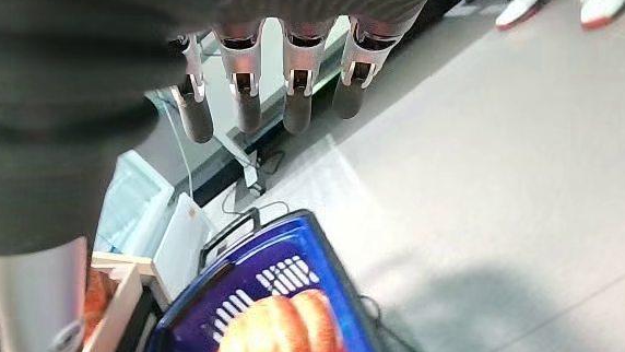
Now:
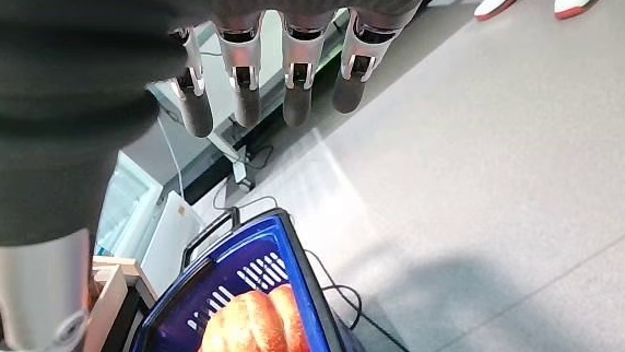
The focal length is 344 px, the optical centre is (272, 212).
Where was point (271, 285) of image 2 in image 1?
[292, 291]
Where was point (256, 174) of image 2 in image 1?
[267, 179]
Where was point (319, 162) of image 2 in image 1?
[333, 168]
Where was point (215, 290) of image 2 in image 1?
[233, 293]
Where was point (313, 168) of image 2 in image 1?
[326, 174]
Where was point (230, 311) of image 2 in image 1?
[252, 315]
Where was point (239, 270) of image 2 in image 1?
[259, 273]
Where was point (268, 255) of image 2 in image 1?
[291, 258]
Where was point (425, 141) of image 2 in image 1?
[447, 149]
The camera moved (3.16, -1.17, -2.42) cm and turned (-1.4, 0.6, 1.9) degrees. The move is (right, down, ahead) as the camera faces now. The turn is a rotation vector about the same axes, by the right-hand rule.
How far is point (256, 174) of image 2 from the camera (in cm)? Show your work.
In image 1: (267, 179)
Lens distortion: small
Corrected for the turn = (267, 179) rotated by (1.4, -0.6, -1.9) degrees = (262, 171)
Disparity in x = 262 − 256 = 6 px, too small to triangulate
Depth ≈ 162.1 cm
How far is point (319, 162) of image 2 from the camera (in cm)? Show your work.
In image 1: (333, 168)
Lens distortion: small
Corrected for the turn = (333, 168) rotated by (1.4, -0.6, -1.9) degrees = (328, 158)
Disparity in x = 328 − 319 = 9 px, too small to triangulate
Depth ≈ 129.4 cm
